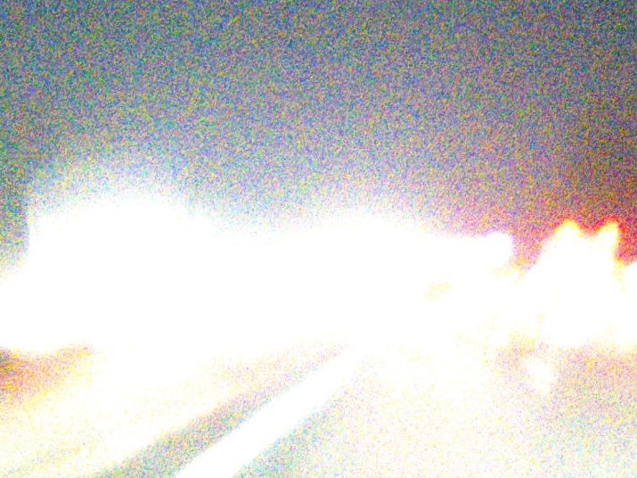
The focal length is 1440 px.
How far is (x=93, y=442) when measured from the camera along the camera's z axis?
11.9 metres

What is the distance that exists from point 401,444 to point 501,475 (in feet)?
7.11

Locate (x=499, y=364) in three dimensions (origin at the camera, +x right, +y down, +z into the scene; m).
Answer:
(3.65, 2.40, 28.83)

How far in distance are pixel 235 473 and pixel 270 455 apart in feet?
3.68

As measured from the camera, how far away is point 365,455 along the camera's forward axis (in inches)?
529

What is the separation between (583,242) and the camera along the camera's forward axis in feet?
238

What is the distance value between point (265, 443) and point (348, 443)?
939 millimetres

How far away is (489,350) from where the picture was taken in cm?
2885

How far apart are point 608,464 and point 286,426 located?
188 inches

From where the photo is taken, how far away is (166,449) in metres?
13.8

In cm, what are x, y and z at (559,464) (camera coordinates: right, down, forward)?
(221, 197, 1299)

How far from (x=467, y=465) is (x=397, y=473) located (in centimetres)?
81

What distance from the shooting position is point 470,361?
28890 millimetres

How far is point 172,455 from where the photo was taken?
13.5 meters

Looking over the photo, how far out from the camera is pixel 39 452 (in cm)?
1037

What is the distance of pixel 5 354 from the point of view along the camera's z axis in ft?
58.1

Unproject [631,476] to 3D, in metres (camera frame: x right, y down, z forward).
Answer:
(2.60, 1.89, 11.79)
